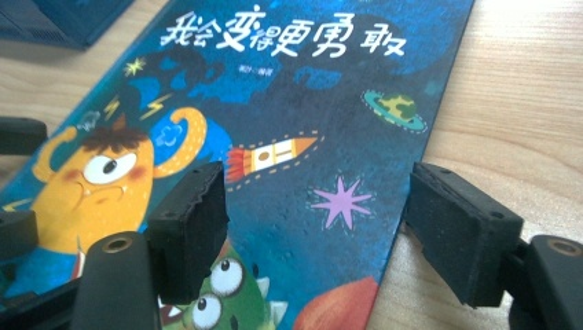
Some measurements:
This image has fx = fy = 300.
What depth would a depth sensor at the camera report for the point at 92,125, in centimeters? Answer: About 18.5 centimetres.
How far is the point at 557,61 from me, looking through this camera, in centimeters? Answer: That's 12.3 centimetres.
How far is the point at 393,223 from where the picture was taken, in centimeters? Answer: About 8.8 centimetres from the camera.
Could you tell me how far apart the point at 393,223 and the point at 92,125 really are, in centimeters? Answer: Around 18.6 centimetres.
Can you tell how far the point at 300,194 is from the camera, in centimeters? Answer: Close to 10.1 centimetres.
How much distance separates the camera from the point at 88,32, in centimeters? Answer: Estimated at 25.6 centimetres.
